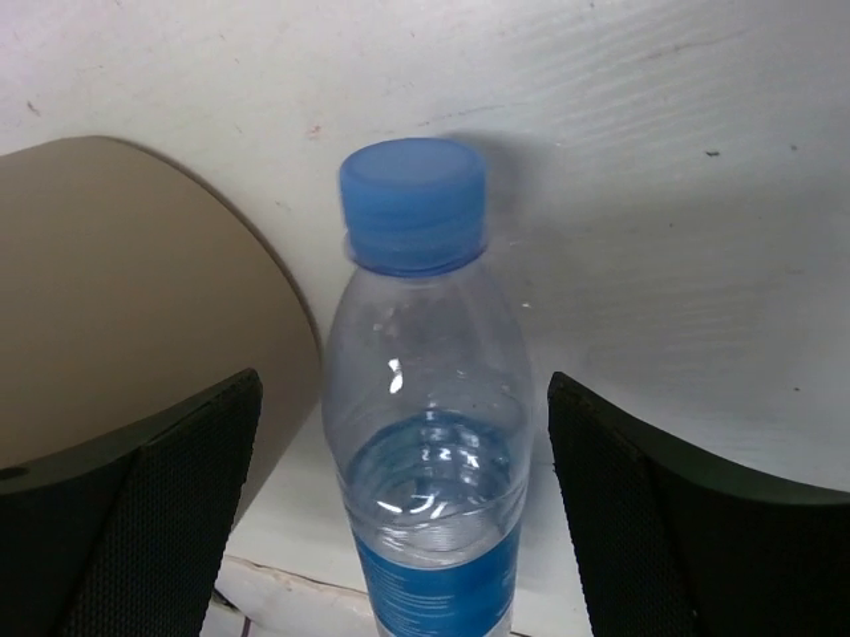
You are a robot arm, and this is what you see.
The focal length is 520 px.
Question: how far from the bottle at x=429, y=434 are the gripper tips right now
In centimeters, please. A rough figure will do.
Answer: 3 centimeters.

